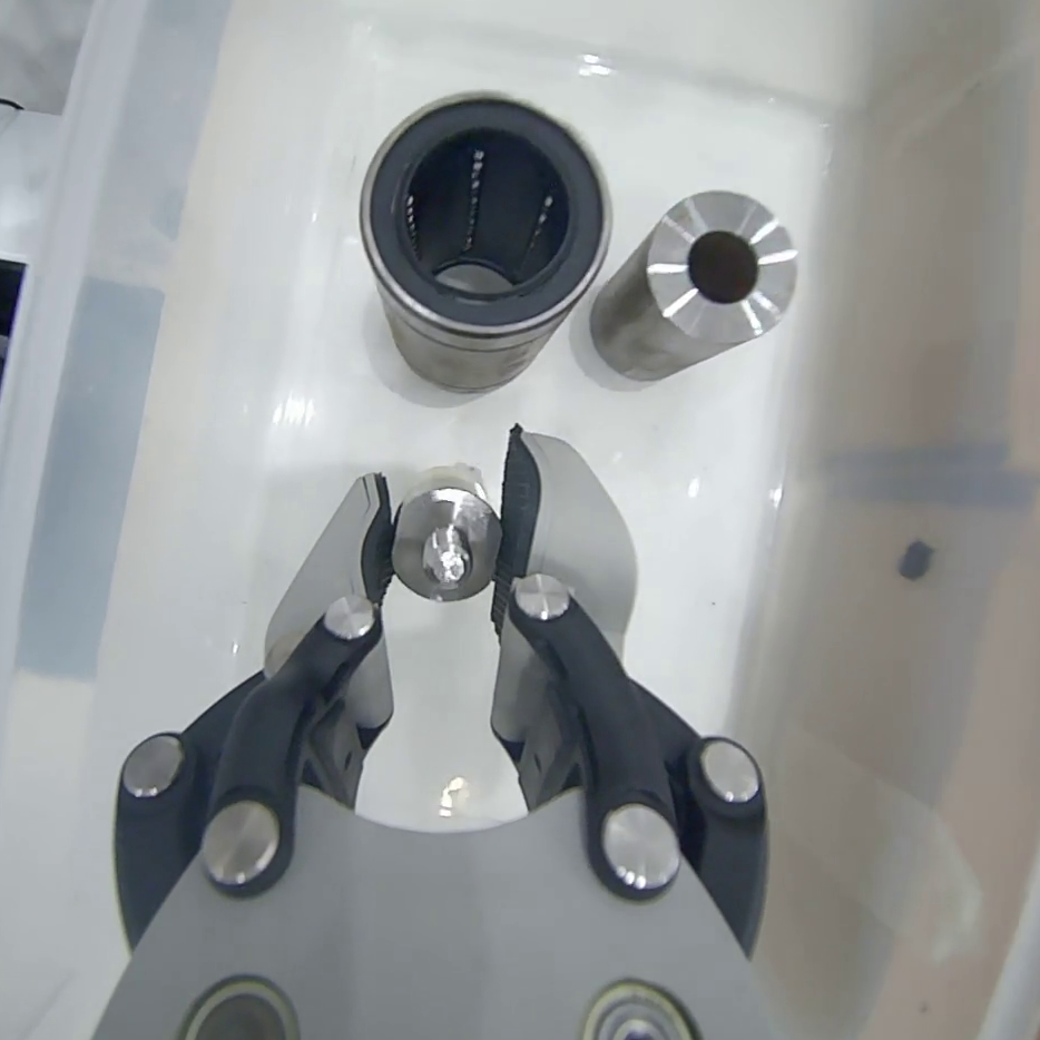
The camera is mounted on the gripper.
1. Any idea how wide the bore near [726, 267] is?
0.017 metres
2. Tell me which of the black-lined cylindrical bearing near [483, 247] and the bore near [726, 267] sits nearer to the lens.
The bore
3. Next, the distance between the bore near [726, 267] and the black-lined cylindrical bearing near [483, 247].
0.066 metres
